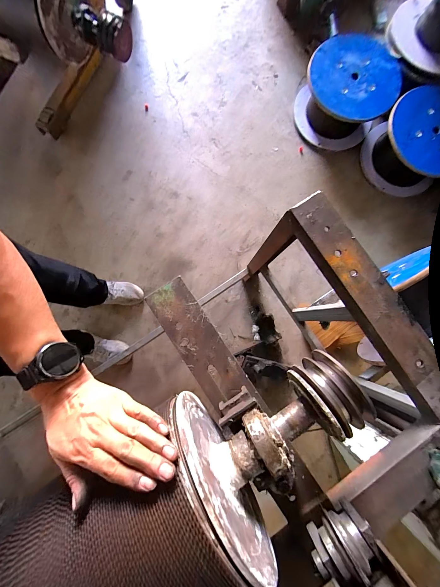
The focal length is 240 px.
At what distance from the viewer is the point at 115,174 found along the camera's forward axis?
118.8 centimetres

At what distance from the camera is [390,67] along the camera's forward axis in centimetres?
105.8

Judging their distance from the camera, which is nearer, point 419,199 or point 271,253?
point 271,253

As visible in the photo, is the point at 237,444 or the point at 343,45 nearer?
the point at 237,444

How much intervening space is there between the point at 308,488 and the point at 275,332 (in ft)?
2.334

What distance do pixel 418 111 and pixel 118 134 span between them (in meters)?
1.414

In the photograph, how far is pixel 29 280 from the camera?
0.302 meters

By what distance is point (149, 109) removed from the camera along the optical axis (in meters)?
1.250

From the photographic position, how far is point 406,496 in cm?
42.0

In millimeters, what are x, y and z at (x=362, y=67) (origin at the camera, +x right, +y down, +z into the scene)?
(645, -1022, 1081)

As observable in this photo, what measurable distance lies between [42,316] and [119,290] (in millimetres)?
804

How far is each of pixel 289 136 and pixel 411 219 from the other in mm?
745

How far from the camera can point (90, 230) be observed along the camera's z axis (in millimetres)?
1161

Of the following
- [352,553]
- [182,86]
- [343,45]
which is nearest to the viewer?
[352,553]

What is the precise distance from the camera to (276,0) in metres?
1.385

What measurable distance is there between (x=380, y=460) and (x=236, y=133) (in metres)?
1.421

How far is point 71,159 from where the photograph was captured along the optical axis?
118.8cm

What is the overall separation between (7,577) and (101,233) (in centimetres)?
113.7

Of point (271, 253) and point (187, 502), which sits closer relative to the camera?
point (187, 502)

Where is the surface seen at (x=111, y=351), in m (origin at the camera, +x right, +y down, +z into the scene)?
(-0.470, 0.253, 1.036)

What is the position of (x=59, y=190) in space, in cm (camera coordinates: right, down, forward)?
(-79.6, -50.7, 117.9)

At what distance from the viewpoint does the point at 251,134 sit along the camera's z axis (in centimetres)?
126.1

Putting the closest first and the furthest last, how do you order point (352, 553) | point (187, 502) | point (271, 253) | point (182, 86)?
1. point (187, 502)
2. point (352, 553)
3. point (271, 253)
4. point (182, 86)
